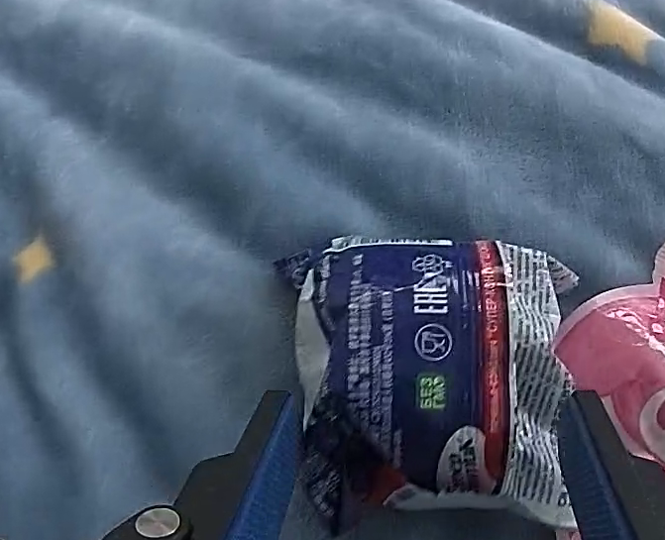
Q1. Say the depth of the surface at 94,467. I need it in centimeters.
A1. Around 14.2 centimeters

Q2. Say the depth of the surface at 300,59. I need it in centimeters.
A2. Around 19.8 centimeters

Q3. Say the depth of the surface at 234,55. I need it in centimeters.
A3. Around 20.0 centimeters

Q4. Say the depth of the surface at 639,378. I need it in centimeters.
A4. Around 14.1 centimeters

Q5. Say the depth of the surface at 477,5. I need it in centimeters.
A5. Around 21.2 centimeters

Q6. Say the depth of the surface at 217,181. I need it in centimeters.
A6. Around 17.7 centimeters

